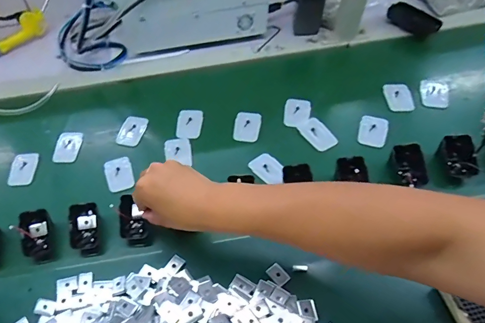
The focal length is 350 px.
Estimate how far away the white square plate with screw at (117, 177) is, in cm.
60.8
